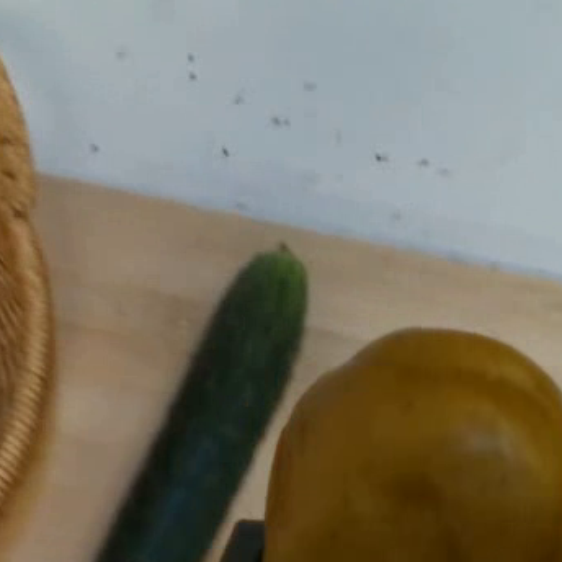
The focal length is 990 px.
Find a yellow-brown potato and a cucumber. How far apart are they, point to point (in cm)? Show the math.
Yellow-brown potato: at (428, 469), depth ≈ 14.5 cm
Cucumber: at (185, 486), depth ≈ 37.1 cm
Gap across the image ≈ 4.9 cm
Depth gap = 37.1 − 14.5 = 22.6 cm
Distance = √(gap across the image² + depth gap²) = √(4.9² + 22.6²) = 23.1 cm
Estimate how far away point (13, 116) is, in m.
0.35
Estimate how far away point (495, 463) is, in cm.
14.4
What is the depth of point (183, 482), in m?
0.37
